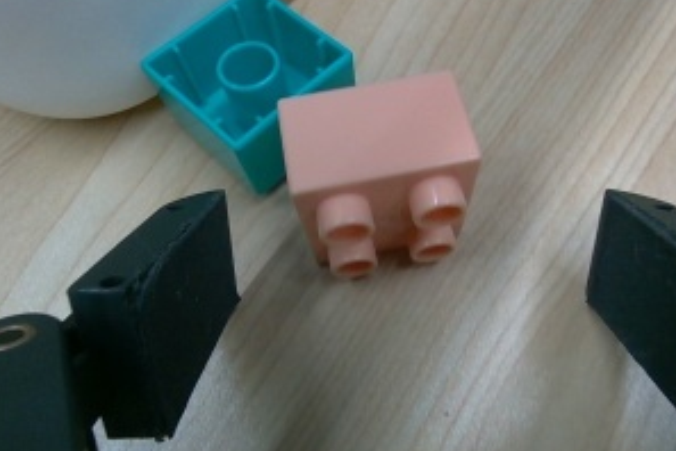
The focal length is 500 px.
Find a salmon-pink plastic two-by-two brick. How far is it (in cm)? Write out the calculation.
Position in the image: (381, 149)
Edges: (292, 193), (478, 160)
Span in the image = √((478 − 292)² + (193 − 160)²) = 189 px
Physical span ≈ 3.0 cm
Depth = focal length × physical span ÷ span in the image = 500 × 3.0 ÷ 189 = 7.9 cm
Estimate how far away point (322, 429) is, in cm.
9.4
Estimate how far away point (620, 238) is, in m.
0.083
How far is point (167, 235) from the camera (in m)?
0.073
